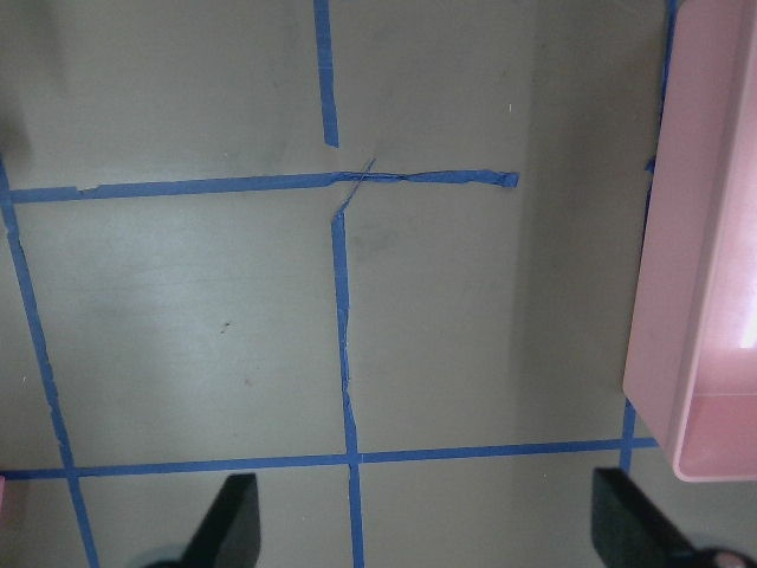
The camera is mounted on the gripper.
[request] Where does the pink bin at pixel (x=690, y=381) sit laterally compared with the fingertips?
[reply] right 181 mm
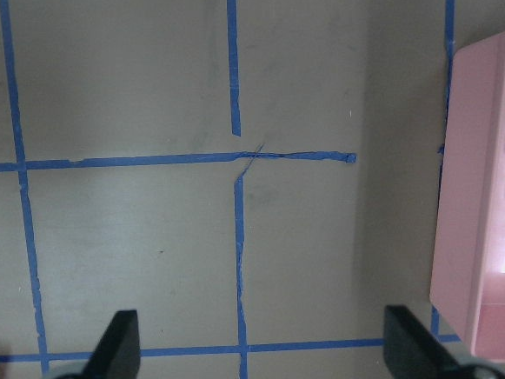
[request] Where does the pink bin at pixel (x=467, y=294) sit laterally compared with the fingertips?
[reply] right 223 mm
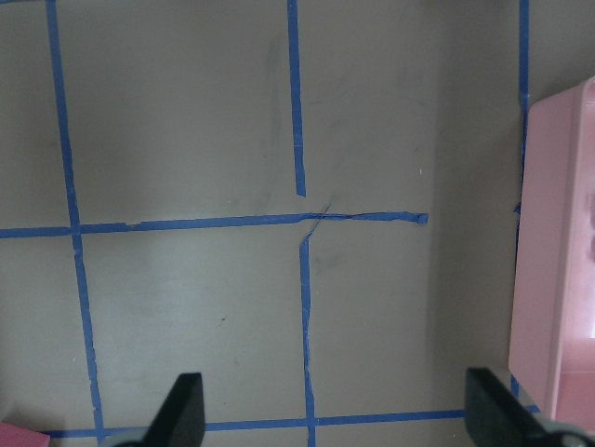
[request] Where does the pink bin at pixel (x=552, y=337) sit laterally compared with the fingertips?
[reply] right 218 mm
